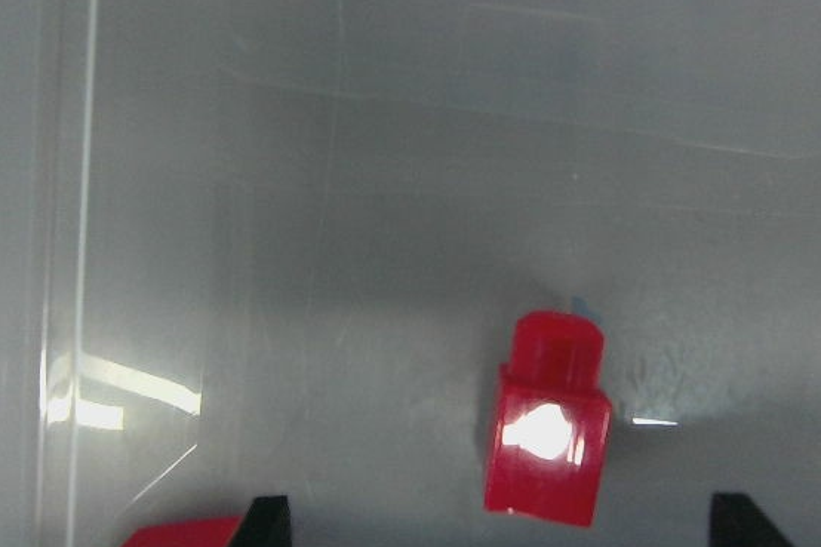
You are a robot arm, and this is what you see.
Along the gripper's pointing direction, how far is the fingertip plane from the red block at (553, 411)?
35mm
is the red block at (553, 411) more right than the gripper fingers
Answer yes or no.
yes
